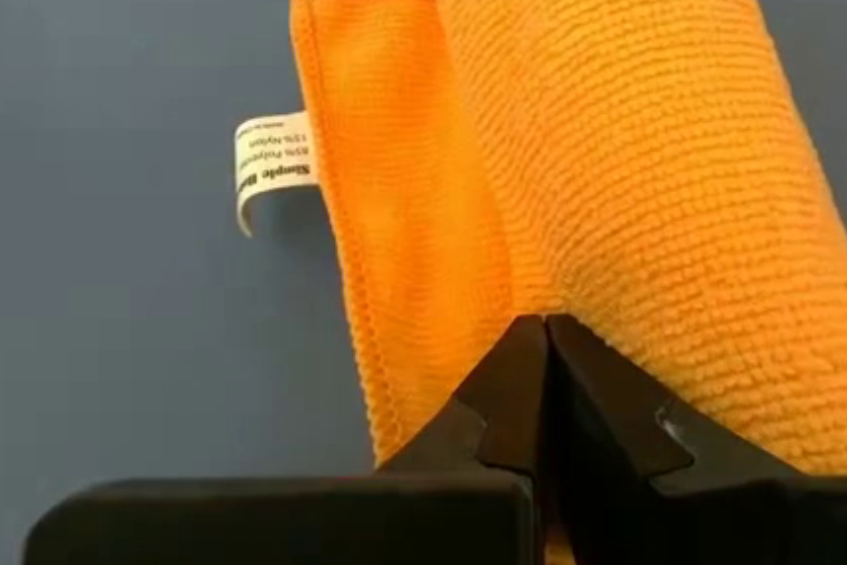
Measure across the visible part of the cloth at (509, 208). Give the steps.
Physical span ≈ 8.5 cm
Edges: (338, 243), (812, 147)
Span in the image = √((812 - 338)² + (243 - 147)²) = 484 px
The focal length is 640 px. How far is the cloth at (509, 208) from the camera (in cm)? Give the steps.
Distance from the camera = focal length × physical span / span in the image = 640 × 8.5 / 484 = 11.2 cm
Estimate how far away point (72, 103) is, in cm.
16.0
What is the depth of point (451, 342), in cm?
11.8
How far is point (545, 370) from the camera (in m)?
0.09
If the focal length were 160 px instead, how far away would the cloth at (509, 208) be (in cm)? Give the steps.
Distance from the camera = focal length × physical span / span in the image = 160 × 8.5 / 484 = 2.8 cm
